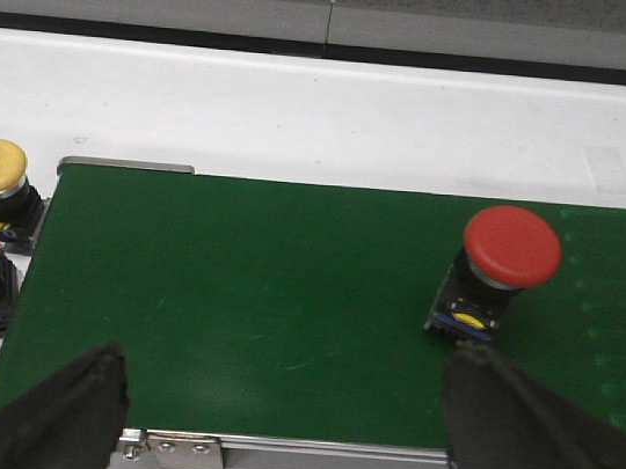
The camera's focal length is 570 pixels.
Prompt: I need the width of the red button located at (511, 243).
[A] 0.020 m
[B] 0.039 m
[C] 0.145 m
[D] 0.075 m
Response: B

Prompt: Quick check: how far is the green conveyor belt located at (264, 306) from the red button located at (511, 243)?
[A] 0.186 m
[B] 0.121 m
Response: B

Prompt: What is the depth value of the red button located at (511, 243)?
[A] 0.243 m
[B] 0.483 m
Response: A

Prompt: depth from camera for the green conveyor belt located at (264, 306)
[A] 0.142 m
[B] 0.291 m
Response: B

